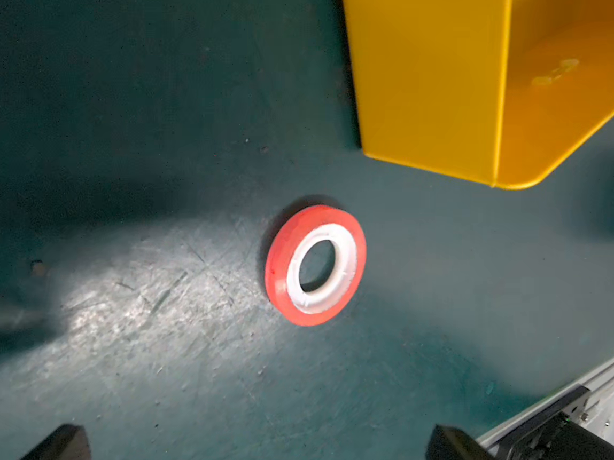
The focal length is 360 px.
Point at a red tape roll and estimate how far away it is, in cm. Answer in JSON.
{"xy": [320, 223], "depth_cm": 14.9}
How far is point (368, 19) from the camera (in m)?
0.123
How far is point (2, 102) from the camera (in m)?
0.092
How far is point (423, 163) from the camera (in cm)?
13.2
